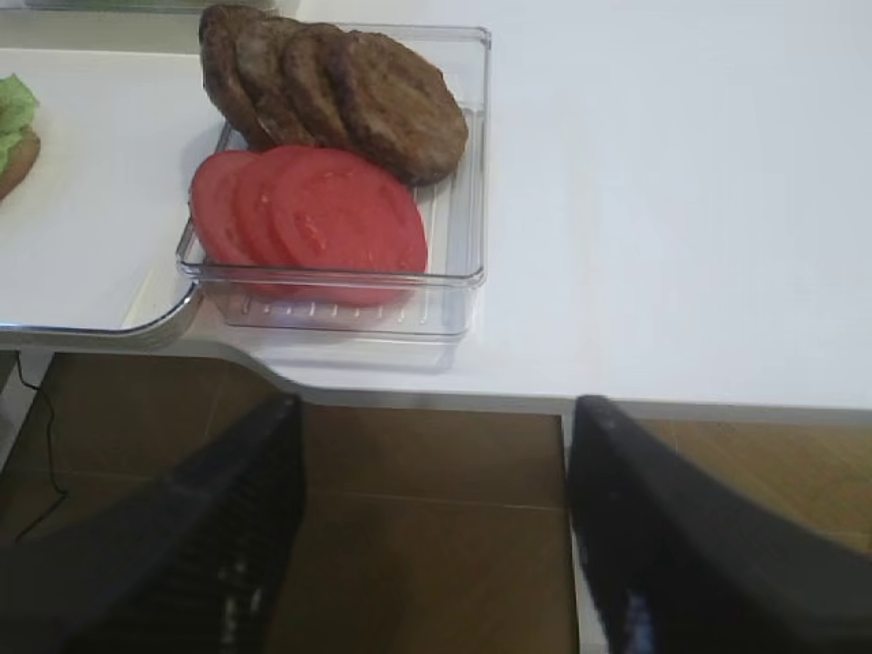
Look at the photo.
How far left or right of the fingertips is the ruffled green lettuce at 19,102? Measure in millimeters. 236 millimeters left.
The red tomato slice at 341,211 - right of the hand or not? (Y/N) N.
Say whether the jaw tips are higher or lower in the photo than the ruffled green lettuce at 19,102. Lower.
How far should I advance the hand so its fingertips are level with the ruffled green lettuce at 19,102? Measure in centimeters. About 29.3 centimeters.
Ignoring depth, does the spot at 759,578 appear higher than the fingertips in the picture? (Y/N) N.
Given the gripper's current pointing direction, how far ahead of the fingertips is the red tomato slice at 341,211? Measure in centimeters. About 20.8 centimeters.
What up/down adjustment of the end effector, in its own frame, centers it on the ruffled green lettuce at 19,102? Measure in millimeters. 35 millimeters up.
